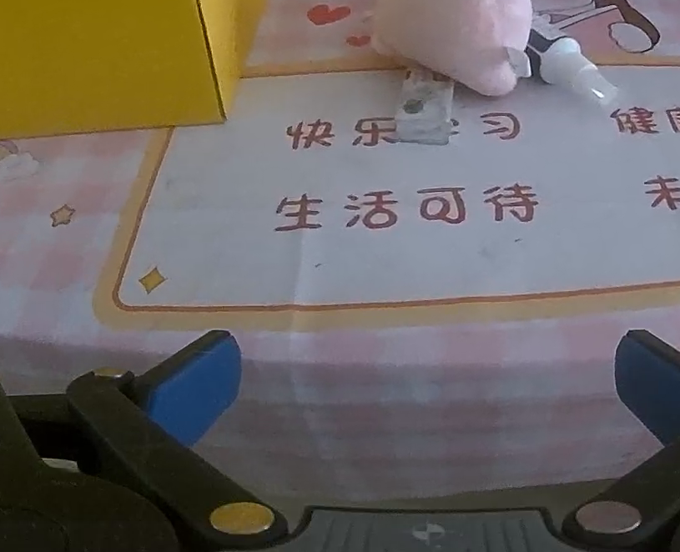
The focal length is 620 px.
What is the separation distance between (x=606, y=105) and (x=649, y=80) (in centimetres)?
5.0

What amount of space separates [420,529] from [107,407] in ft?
0.160

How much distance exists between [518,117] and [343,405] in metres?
0.201

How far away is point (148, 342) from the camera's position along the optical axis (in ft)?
0.921

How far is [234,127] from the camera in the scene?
0.374m

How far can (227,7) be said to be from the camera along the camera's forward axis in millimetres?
363

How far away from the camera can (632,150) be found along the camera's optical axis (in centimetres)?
32.8

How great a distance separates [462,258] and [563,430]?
3.77 inches

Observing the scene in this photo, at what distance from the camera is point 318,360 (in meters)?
0.268

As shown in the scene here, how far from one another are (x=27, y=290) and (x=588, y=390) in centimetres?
28.4

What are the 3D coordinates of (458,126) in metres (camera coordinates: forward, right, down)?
(0.353, 0.069, -0.088)

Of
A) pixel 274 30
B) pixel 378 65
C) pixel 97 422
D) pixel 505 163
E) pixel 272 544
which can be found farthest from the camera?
pixel 274 30

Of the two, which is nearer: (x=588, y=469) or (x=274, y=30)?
(x=588, y=469)

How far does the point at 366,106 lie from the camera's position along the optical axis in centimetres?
37.4

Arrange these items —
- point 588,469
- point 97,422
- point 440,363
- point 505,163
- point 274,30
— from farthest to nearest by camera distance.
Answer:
point 274,30, point 505,163, point 588,469, point 440,363, point 97,422

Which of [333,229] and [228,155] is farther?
[228,155]

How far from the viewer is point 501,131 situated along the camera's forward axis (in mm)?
349

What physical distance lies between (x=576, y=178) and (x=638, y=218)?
0.043m

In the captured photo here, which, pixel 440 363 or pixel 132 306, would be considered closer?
pixel 440 363

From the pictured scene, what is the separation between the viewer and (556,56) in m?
0.350

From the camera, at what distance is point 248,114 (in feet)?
1.249

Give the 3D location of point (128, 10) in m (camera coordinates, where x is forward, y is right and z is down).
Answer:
(0.315, -0.124, -0.144)

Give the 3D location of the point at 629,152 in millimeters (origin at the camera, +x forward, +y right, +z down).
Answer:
(327, 167, -69)
